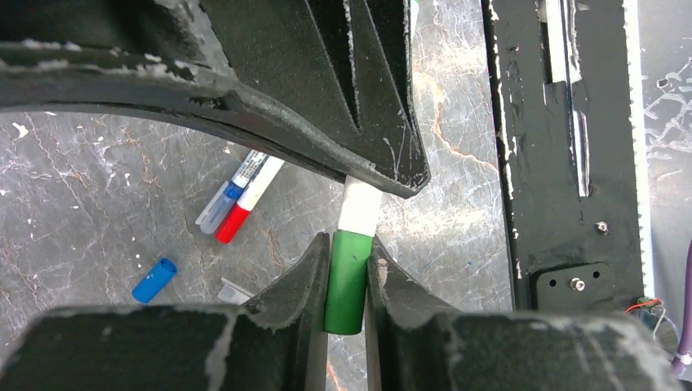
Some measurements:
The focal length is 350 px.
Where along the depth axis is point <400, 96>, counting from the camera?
The z-distance from the camera to point <400, 96> is 109 mm.
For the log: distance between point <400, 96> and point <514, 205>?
The distance separating point <400, 96> and point <514, 205> is roughly 223 mm.
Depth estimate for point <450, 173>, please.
The z-distance from the camera to point <450, 173> is 285 mm.
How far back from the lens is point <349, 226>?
The estimated depth of point <349, 226> from the camera is 109 mm.
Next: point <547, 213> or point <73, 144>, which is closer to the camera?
Looking at point <547, 213> and point <73, 144>, what sits nearer the lens is point <73, 144>.
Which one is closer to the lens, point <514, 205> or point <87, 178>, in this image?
Of point <514, 205> and point <87, 178>, nearest the camera position is point <87, 178>.
